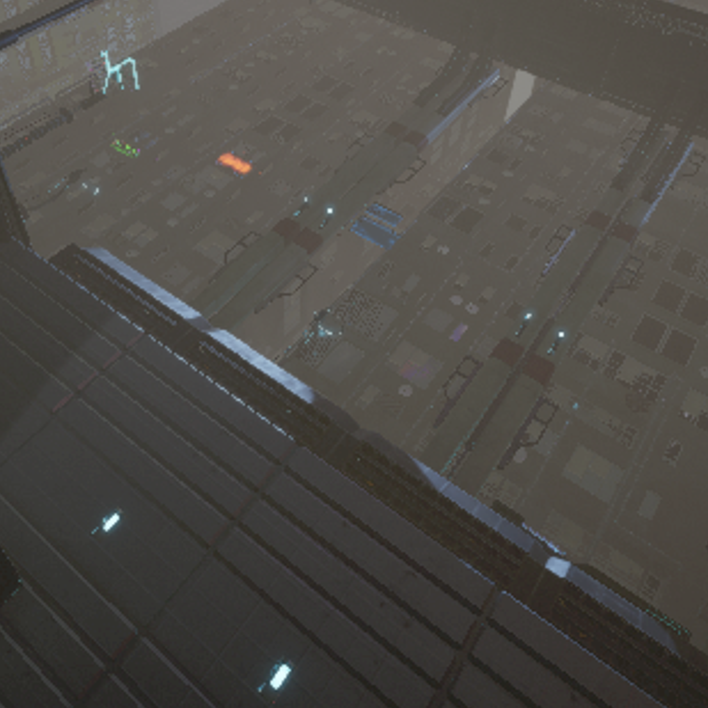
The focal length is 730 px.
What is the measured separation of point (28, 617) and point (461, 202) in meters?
30.9

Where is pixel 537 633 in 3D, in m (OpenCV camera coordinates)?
(4.04, 6.06, 18.79)

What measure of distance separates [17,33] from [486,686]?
2097cm

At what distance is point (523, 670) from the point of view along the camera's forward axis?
1832cm

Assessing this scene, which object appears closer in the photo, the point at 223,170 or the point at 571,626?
the point at 571,626

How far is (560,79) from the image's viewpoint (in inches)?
1489

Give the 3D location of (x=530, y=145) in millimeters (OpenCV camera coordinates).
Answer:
(10654, -12881, 44104)

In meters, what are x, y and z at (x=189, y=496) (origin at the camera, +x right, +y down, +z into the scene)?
(-4.36, 3.49, 19.80)

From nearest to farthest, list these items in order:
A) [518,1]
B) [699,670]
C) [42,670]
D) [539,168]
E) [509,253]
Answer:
[42,670] → [699,670] → [518,1] → [509,253] → [539,168]

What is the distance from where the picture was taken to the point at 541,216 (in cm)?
4324

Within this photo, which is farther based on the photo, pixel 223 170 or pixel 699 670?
pixel 223 170

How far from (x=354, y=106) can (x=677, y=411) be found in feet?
88.5

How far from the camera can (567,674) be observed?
18383mm

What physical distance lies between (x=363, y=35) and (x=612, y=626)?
155 ft

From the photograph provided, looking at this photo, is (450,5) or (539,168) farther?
(539,168)

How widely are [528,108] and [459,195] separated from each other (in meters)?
10.4

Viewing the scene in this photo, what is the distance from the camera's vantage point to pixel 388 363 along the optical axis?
36630 millimetres

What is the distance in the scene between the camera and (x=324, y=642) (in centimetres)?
1821

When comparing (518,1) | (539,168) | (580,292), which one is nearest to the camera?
(580,292)

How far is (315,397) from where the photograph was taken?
22.9 metres

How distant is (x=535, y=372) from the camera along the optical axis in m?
28.3

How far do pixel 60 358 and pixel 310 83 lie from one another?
3217 centimetres

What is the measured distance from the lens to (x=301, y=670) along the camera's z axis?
18.0m
